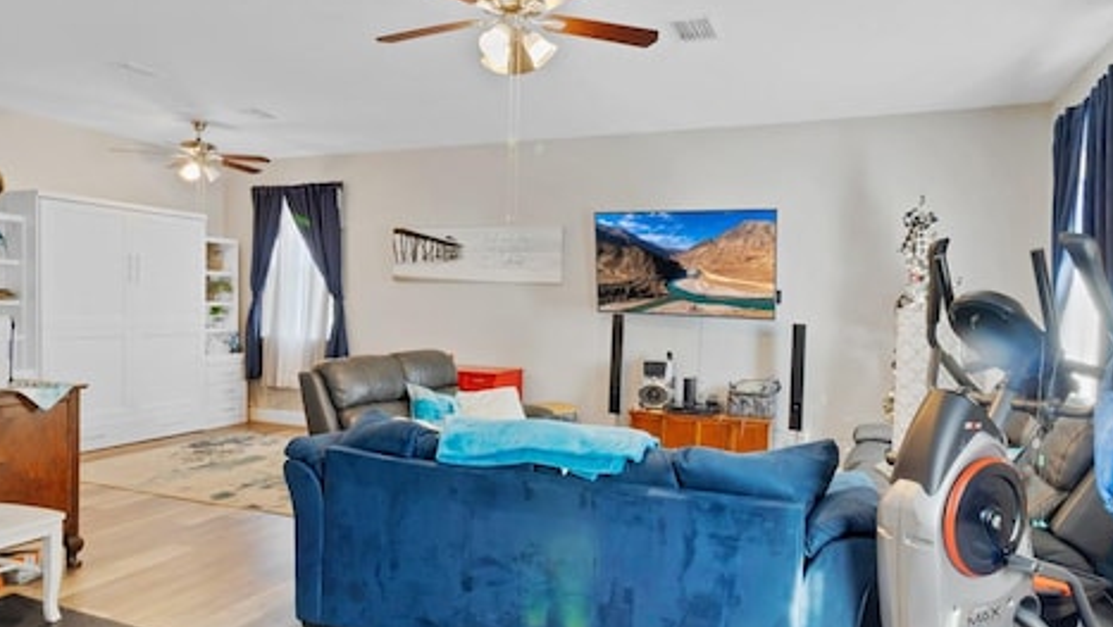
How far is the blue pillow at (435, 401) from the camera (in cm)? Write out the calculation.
Endpoints: (408, 400), (457, 411)
Physical size ≈ 30.8 cm
Size in pixels = √((457 − 408)² + (411 − 400)²) = 50 px
Focal length ≈ 760 px
Depth = focal length × physical size ÷ size in pixels = 760 × 30.8 ÷ 50 = 468.2 cm
